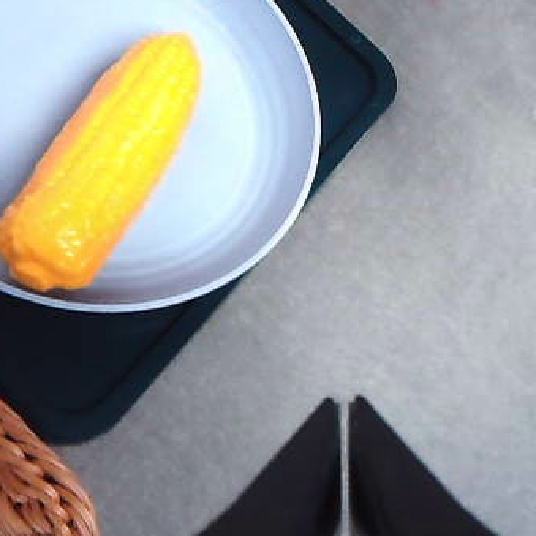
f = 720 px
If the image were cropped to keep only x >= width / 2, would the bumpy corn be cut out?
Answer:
yes
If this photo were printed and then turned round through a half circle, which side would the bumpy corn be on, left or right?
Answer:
right
